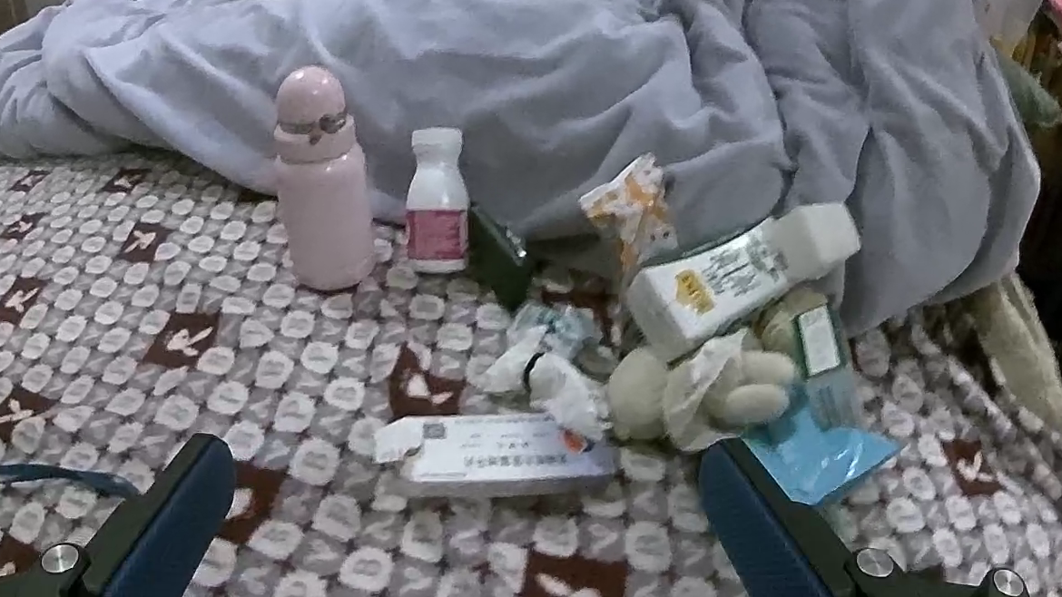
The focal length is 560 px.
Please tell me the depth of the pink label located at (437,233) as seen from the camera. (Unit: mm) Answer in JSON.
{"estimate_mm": 417}
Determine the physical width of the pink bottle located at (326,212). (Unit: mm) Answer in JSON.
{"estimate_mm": 64}
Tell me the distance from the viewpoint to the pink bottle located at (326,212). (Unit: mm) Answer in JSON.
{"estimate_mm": 387}
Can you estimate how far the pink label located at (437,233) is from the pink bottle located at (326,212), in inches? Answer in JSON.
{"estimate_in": 3.3}
